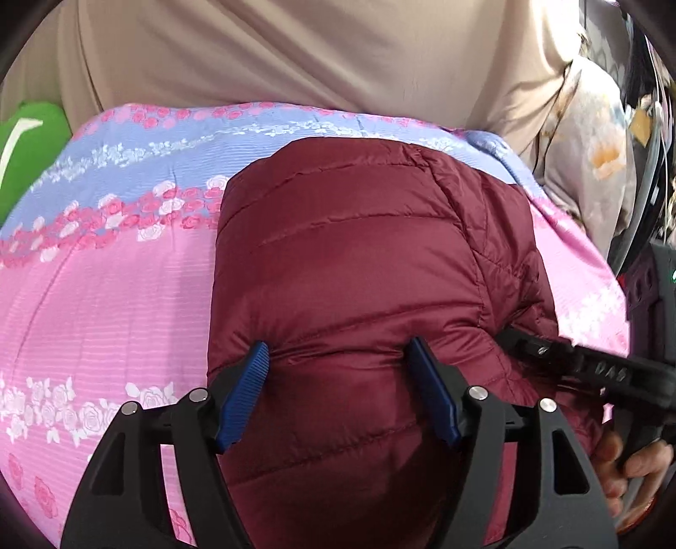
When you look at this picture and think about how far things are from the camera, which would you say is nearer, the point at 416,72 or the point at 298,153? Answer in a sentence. Pretty sure it's the point at 298,153.
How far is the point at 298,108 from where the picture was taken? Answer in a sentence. Its depth is about 49 centimetres.
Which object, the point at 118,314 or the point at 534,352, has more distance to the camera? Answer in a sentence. The point at 118,314 is further away.
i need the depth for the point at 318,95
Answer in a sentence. I'd say 49 centimetres.
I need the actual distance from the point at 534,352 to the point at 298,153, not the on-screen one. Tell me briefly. Roughly 23 centimetres.
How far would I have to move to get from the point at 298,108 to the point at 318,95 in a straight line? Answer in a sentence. They're about 6 centimetres apart.
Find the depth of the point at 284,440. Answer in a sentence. Its depth is about 10 centimetres.
